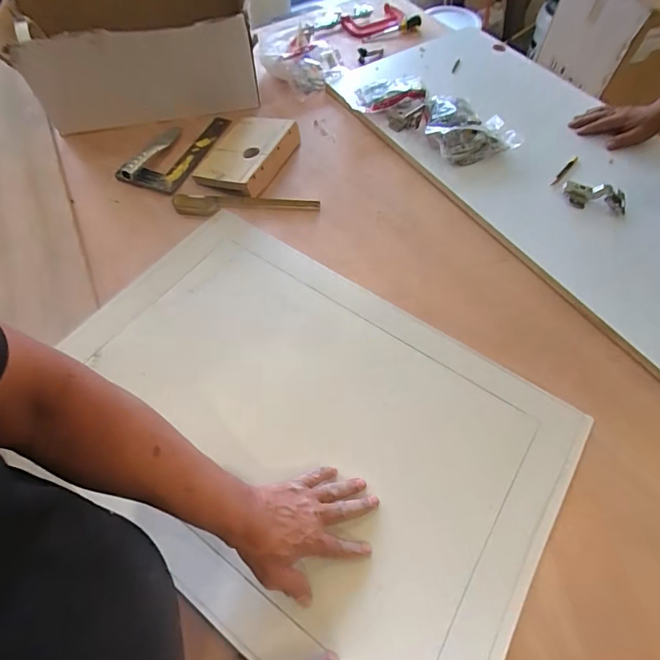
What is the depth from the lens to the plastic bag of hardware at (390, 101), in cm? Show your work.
Edge pixels: (356, 103), (427, 103)
True span parallel to the image plane ≈ 15.4 cm
Apparent span = 427 − 356 = 71 px
Focal length ≈ 400 px
Distance from the camera = focal length × true span ÷ apparent span = 400 × 15.4 ÷ 71 = 86.8 cm
